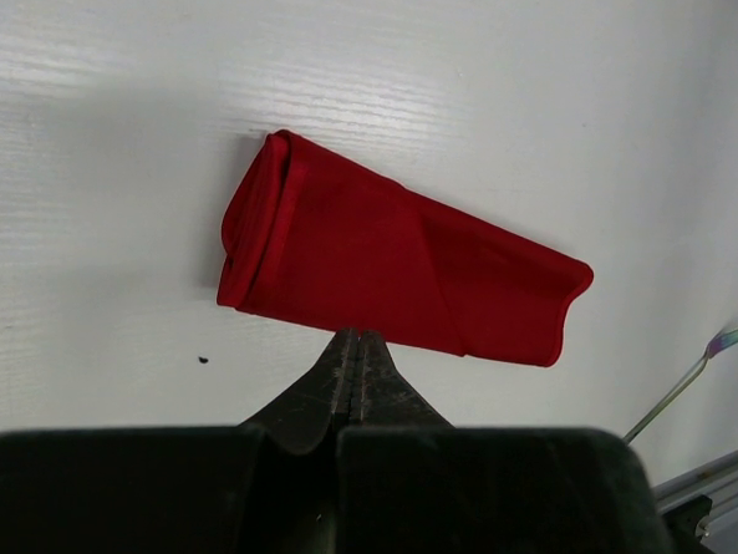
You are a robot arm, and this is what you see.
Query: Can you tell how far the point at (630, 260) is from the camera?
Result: 15.4 inches
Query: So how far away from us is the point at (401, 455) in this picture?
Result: 1.3 inches
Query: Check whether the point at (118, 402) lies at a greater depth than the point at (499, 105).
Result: No
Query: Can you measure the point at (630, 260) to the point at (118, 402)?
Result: 14.8 inches
